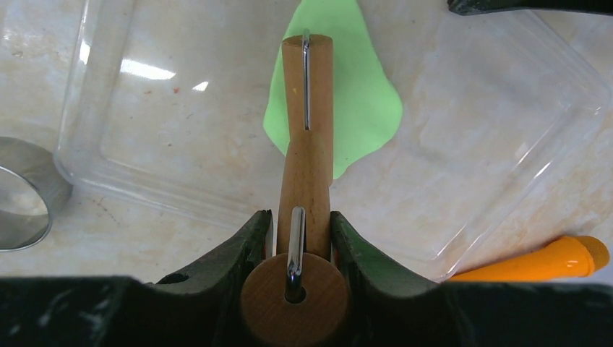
the surface at x=269, y=292 distance from lens = 0.082m
the surface at x=45, y=293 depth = 0.033m
closer to viewer the surface at x=272, y=65 vs the surface at x=583, y=202 = the surface at x=272, y=65
measured depth of the surface at x=300, y=76 = 0.168m
real distance the surface at x=588, y=77 to the surface at x=583, y=202 = 0.174m
the surface at x=463, y=64 z distance from camera = 0.241m
the surface at x=588, y=77 range from camera = 0.273m
3D distance between the surface at x=269, y=292 and the surface at x=300, y=76 = 0.120m
